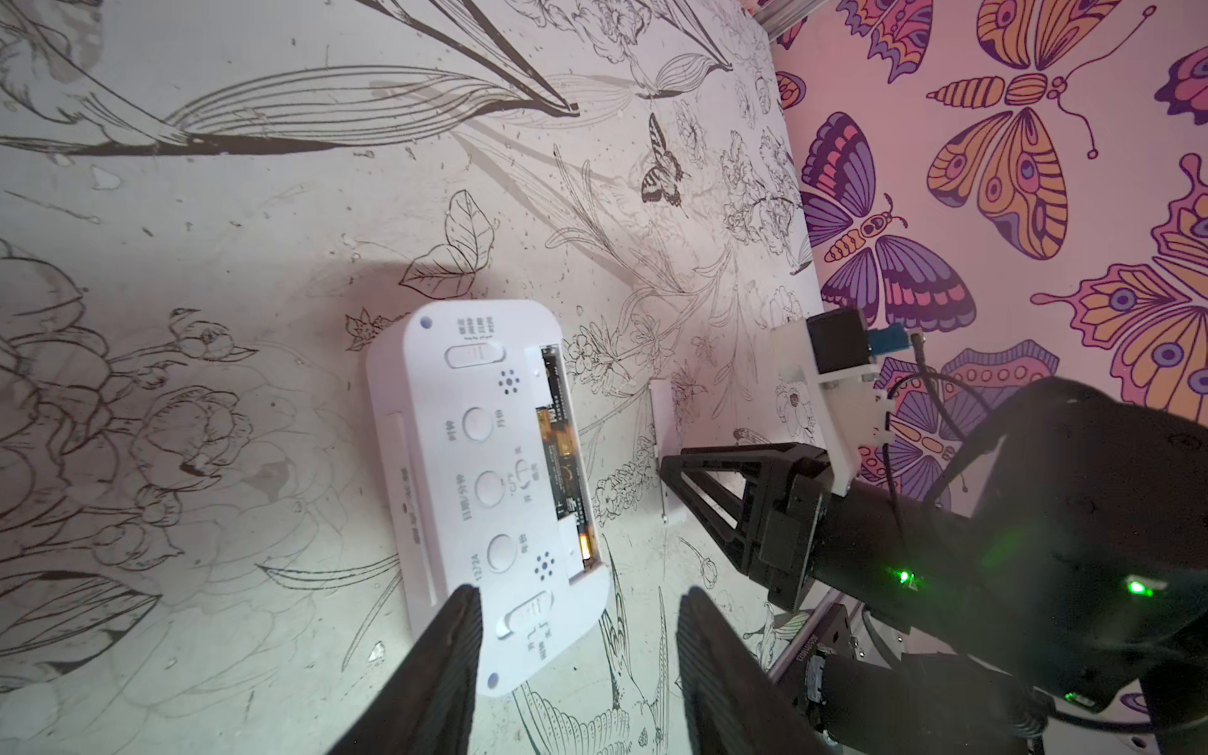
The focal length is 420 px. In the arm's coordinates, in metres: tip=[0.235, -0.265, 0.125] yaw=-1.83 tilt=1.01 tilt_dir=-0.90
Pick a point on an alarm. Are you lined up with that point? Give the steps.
Alarm: at (482, 471)
Where the gripper would land, going straight down: (434, 571)
Error right in the image ~ 0.012 m
Error up in the image ~ 0.032 m
Image right, in the arm's axes = (cos(yaw), sin(yaw)) = (cos(-1.83), sin(-1.83)) = (-0.256, -0.967)
Image up, in the arm's axes = (-sin(yaw), cos(yaw)) = (0.967, -0.256)
Move = error right * image right + error up * image up = 0.012 * (-0.256, -0.967) + 0.032 * (0.967, -0.256) = (0.028, -0.020) m
Goal = tip + move = (0.235, -0.265) + (0.028, -0.020) = (0.263, -0.285) m
Length of the move = sqrt(0.028**2 + (-0.020)**2) = 0.034 m
Lined up (within 0.02 m)? 0.034 >= 0.02, so no
